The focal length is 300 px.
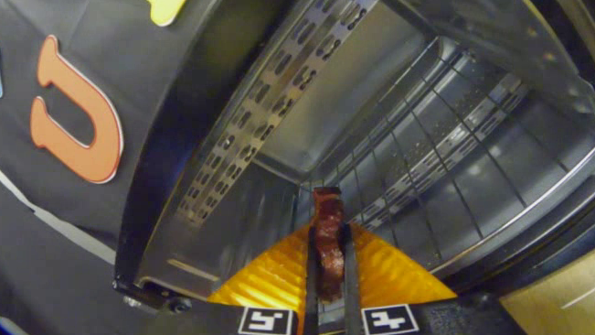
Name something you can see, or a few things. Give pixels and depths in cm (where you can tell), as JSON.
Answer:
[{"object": "toaster oven", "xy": [470, 79]}, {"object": "food", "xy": [328, 239], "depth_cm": 12.7}]

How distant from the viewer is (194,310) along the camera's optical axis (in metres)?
0.072

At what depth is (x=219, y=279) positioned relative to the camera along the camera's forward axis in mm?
196

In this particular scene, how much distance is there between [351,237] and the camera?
0.424 ft

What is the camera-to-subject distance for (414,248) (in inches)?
7.30

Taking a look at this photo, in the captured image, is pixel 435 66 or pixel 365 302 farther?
pixel 435 66

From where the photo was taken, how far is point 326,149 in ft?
1.064

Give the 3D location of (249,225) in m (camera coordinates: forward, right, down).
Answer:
(0.250, -0.042, 0.059)

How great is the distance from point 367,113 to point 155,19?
1.271 feet

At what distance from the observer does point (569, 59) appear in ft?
0.229

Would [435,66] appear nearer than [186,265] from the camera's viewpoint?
No

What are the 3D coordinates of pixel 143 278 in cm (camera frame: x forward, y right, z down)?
(16.0, -10.1, 8.9)

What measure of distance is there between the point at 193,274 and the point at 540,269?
213 mm

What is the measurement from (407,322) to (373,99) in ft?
0.856

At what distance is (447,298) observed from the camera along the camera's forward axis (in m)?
0.072

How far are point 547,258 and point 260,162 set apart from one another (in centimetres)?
28.1

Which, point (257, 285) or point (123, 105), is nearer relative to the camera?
point (257, 285)

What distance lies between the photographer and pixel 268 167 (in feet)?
1.061
